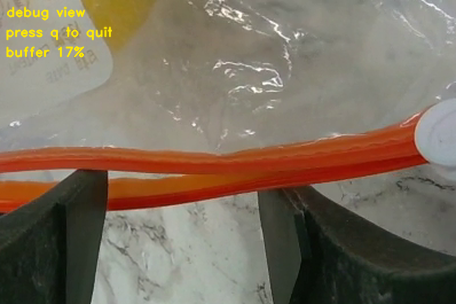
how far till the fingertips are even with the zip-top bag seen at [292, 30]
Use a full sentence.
In the pointing direction, the distance still to close between the jaws and the zip-top bag seen at [292, 30] is 6.4 cm.

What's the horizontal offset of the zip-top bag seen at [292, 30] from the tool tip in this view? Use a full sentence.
In the left-right direction, the zip-top bag seen at [292, 30] is displaced from the claw by 4.5 cm right.

